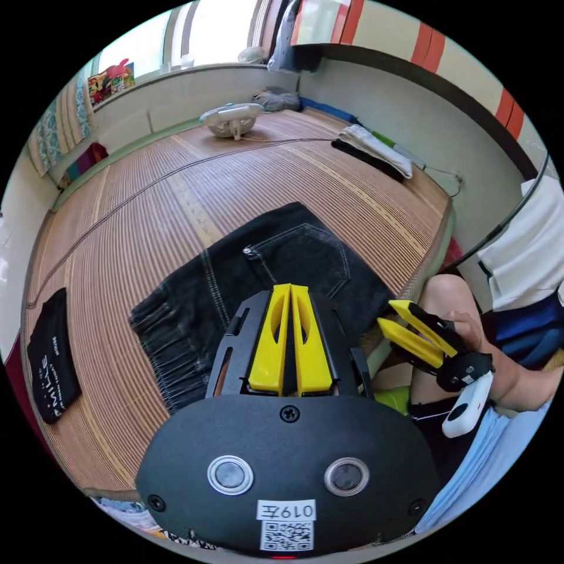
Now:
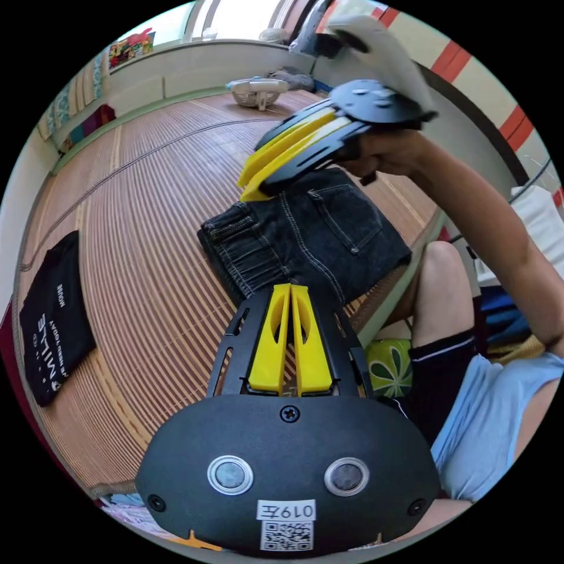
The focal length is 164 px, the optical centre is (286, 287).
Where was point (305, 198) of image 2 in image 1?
[240, 261]
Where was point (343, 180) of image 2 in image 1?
[302, 221]
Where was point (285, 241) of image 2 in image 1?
[207, 325]
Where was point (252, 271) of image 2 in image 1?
[170, 362]
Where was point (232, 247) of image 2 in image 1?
[155, 335]
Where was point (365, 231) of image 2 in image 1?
[324, 293]
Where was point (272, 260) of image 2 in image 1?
[190, 351]
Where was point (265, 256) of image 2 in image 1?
[183, 346]
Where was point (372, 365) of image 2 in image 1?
hidden
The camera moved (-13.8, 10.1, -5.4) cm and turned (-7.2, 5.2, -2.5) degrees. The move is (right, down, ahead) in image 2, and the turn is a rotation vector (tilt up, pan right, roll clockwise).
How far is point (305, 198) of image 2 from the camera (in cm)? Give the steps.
In image 1: (240, 261)
Lens distortion: too large to triangulate
Depth ~ 31.0 cm
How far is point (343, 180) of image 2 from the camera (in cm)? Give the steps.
In image 1: (302, 221)
Lens distortion: too large to triangulate
Depth ~ 36.3 cm
